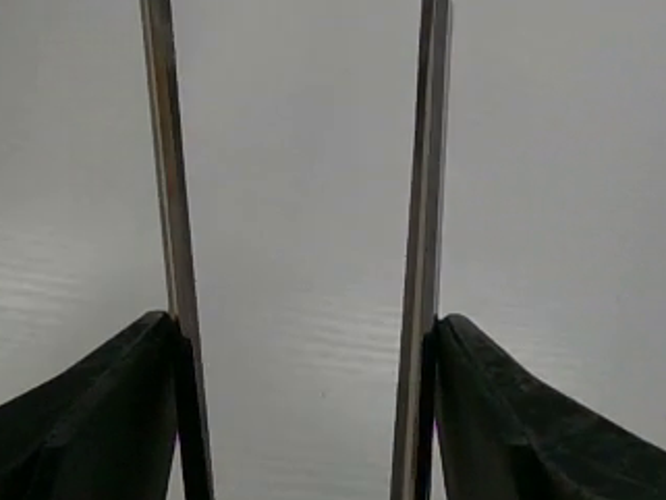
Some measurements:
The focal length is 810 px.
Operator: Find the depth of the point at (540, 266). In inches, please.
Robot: 13.8
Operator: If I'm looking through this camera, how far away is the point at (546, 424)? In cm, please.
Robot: 9.3
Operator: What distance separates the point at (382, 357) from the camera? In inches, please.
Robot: 13.0
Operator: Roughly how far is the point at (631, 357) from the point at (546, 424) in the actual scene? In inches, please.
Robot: 11.4
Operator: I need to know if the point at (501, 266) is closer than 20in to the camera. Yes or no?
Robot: Yes
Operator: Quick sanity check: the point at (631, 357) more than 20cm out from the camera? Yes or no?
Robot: Yes
